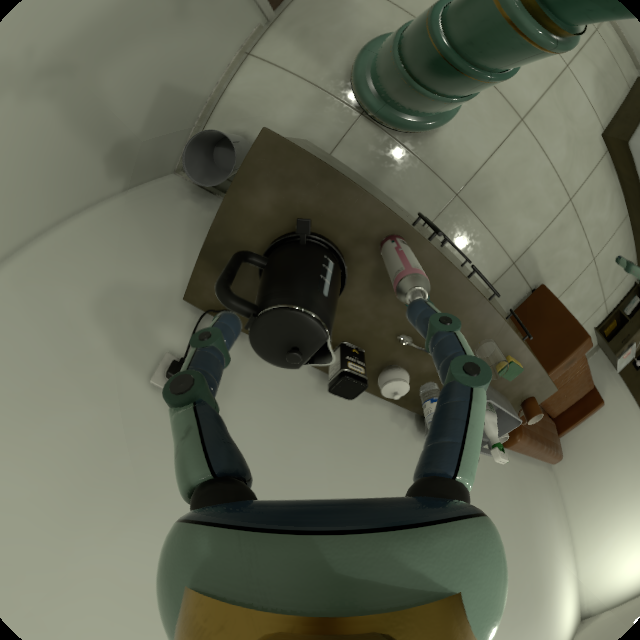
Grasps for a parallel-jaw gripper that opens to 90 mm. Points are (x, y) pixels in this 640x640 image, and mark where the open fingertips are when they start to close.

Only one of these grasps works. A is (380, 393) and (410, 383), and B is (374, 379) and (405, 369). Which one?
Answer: A

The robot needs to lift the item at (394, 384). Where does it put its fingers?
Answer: [[378, 389], [411, 383]]

